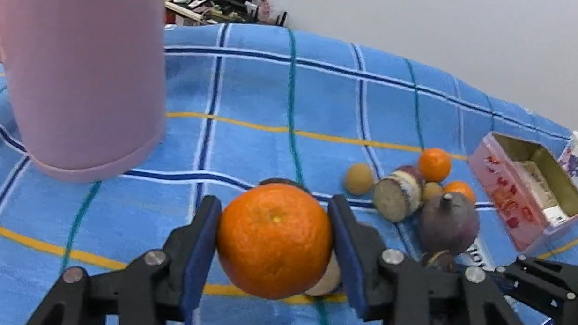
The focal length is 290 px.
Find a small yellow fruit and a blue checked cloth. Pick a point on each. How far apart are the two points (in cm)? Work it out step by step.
Small yellow fruit: pixel (358, 179), depth ≈ 21.8 cm
Blue checked cloth: pixel (239, 75), depth ≈ 28.6 cm
Offset across the image ≈ 13.9 cm
Depth offset = 28.6 − 21.8 = 6.8 cm
Total distance = √(offset across the image² + depth offset²) = √(13.9² + 6.8²) = 15.5 cm
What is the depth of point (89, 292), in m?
0.060
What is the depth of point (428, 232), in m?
0.180
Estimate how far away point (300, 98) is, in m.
0.289
